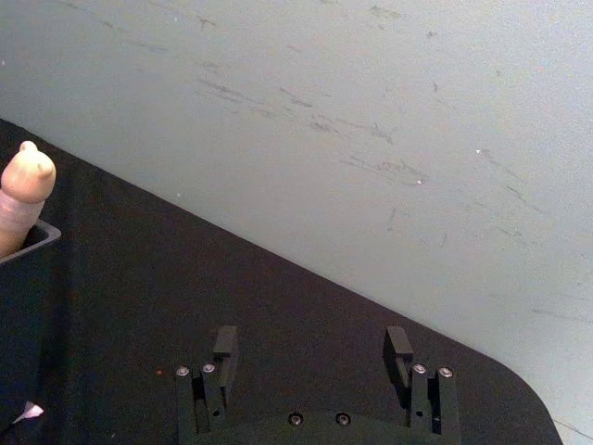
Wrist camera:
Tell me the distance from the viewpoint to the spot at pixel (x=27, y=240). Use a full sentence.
The image puts the spot at pixel (x=27, y=240) at a depth of 6.4 inches.
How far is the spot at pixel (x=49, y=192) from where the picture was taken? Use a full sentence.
Measured from the camera, the spot at pixel (x=49, y=192) is 6.0 inches away.
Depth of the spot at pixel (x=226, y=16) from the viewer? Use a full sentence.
In camera coordinates, the spot at pixel (x=226, y=16) has a depth of 14.9 inches.
